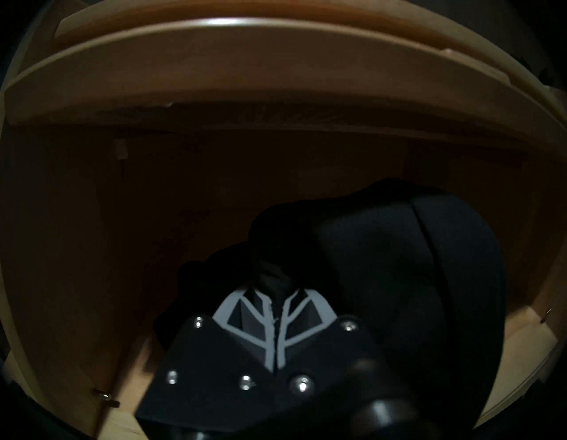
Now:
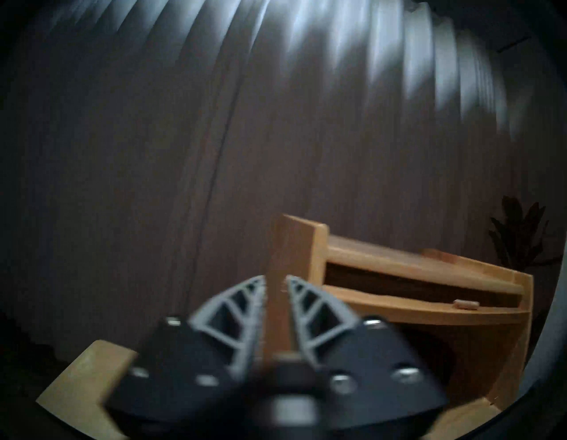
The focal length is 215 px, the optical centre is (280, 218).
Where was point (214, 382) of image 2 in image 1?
on the gripper
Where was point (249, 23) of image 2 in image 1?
out of view
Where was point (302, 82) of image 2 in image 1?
out of view
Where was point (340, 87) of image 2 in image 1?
out of view
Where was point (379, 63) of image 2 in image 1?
out of view
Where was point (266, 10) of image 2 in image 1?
out of view
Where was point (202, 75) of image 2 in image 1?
out of view
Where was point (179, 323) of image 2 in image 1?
on the gripper
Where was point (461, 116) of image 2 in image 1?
out of view
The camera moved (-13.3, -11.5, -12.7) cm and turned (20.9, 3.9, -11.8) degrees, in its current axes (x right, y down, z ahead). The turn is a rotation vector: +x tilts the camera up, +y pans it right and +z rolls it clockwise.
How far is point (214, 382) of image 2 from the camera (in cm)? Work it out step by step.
Same point in image 1: it moves with the camera, so can't triangulate
Depth ≈ 5.3 cm
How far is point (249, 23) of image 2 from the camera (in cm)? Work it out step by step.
Same point in image 1: out of view, so can't triangulate
Depth ≈ 100.1 cm
